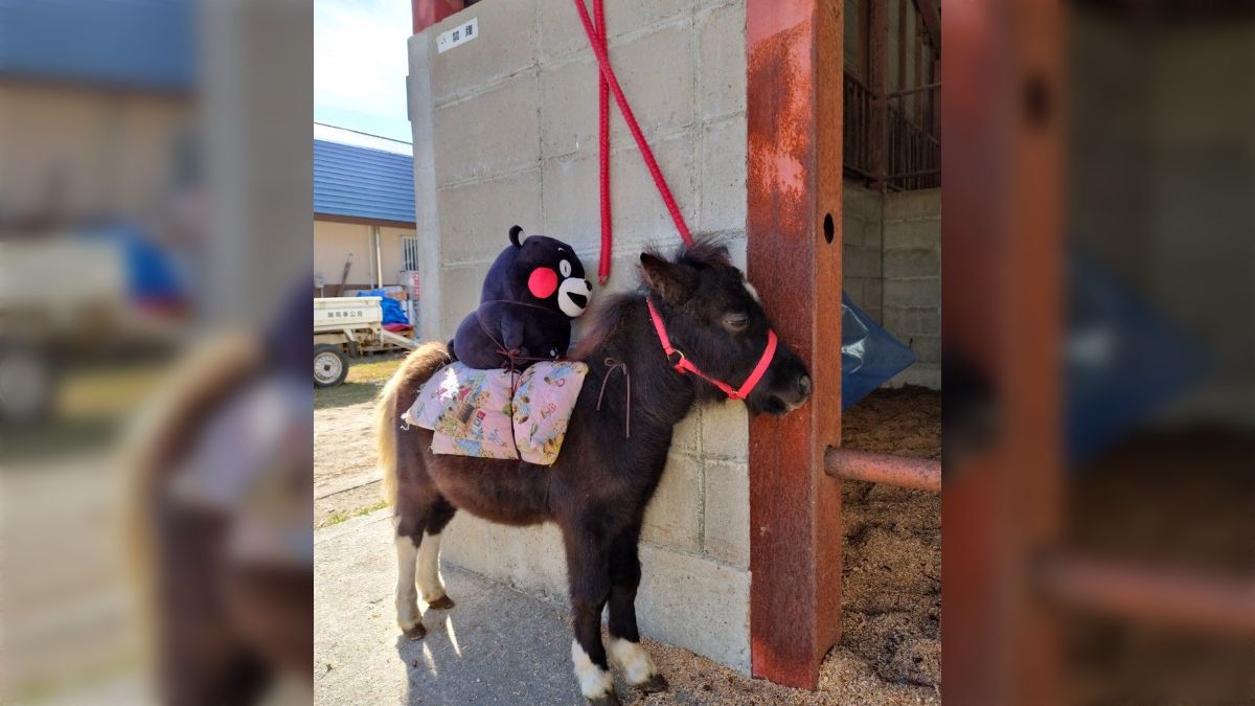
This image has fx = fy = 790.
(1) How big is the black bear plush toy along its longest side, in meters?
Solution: ~0.34 metres.
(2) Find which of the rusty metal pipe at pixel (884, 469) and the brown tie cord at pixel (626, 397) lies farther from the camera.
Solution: The brown tie cord.
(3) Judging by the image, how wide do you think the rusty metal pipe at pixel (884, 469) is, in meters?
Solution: ~0.05 metres.
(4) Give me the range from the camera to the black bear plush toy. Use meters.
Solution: ~1.76 metres.
